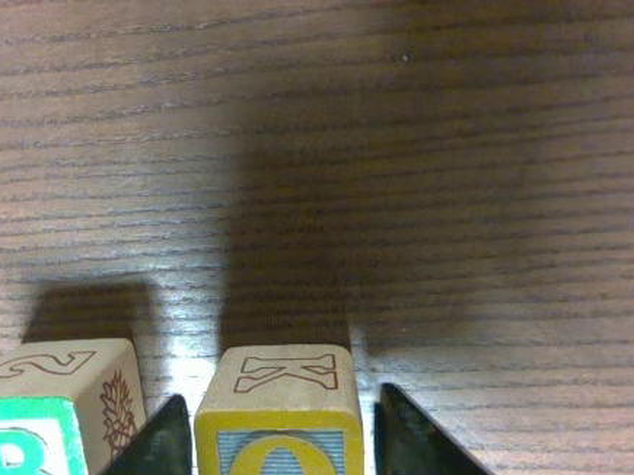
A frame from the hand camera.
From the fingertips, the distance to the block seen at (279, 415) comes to 0.017 m.
